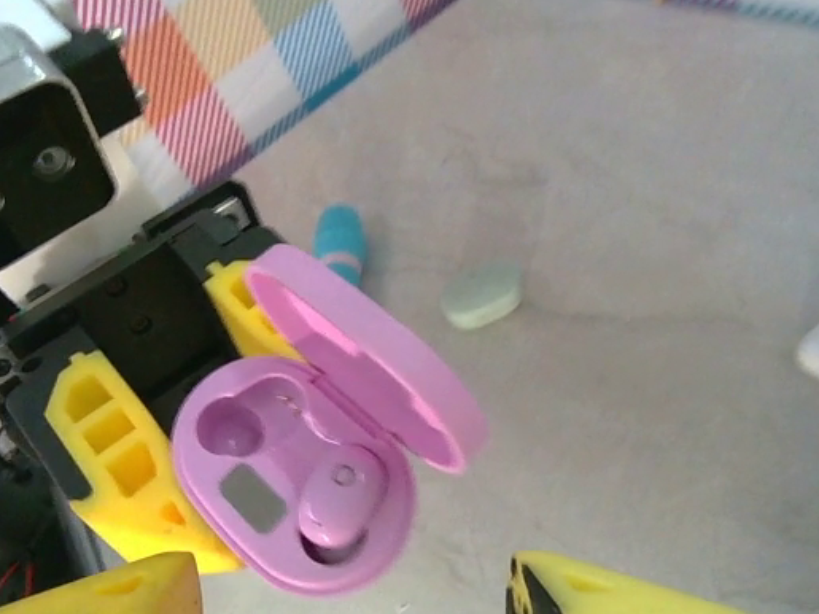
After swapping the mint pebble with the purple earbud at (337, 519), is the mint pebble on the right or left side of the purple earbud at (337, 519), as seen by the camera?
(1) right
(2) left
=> (2) left
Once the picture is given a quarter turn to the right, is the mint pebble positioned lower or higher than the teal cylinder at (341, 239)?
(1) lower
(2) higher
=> (1) lower
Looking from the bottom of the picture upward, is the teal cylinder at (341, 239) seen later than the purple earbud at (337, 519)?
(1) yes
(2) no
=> (1) yes
